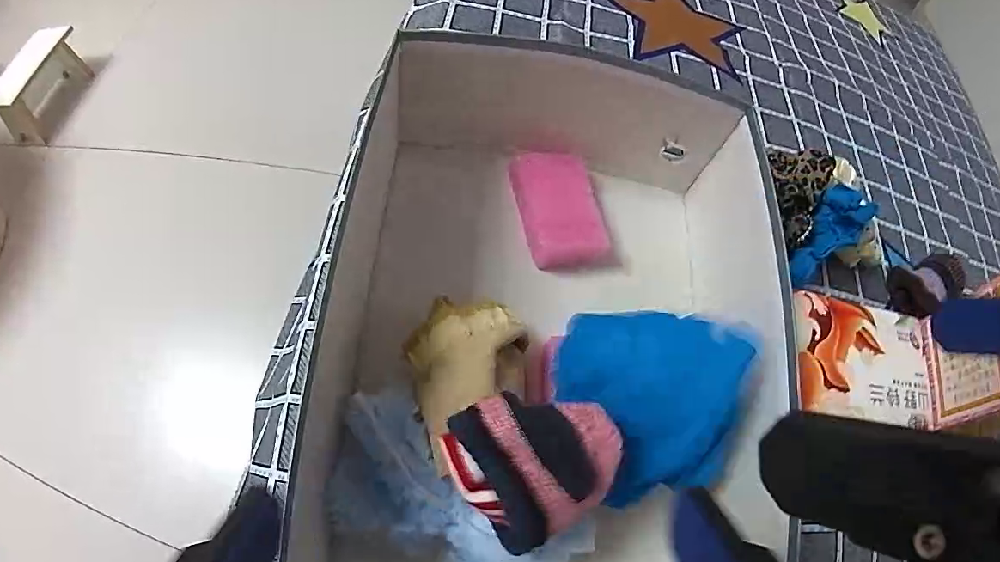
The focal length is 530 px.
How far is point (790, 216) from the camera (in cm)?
31.4
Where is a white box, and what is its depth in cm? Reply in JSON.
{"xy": [424, 222], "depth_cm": 30.6}
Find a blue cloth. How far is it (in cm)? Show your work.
Pixel: (667, 377)
Edges: (655, 313), (655, 485)
Apparent size = 485 − 313 = 172 px
Actual size ≈ 8.0 cm
Depth = focal length × actual size ÷ apparent size = 530 × 8.0 ÷ 172 = 24.7 cm
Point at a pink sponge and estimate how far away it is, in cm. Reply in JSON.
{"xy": [563, 222], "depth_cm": 29.5}
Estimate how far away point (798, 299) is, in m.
0.249
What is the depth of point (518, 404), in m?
0.200
